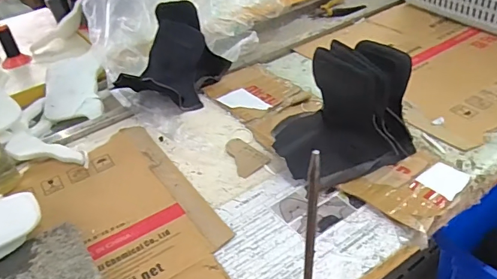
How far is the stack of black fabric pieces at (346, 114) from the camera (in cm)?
65.3
